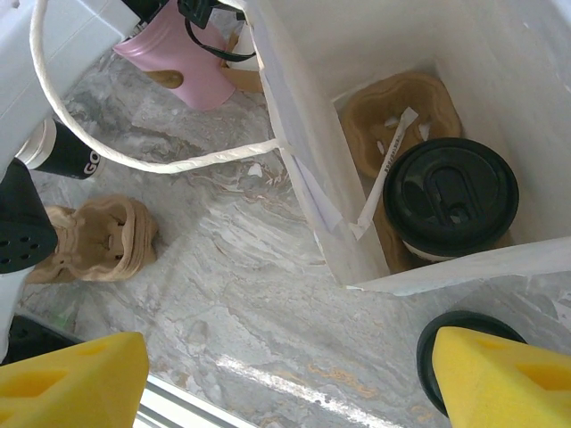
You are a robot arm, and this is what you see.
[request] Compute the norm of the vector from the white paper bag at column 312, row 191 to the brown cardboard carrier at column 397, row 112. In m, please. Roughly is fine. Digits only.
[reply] 0.29
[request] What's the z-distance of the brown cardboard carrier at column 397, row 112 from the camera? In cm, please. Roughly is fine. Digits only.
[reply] 39
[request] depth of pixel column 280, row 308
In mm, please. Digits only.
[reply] 407
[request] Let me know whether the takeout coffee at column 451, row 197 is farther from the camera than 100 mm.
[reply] Yes.
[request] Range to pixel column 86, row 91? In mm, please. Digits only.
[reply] 622
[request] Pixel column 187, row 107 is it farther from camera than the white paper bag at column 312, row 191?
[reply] Yes.
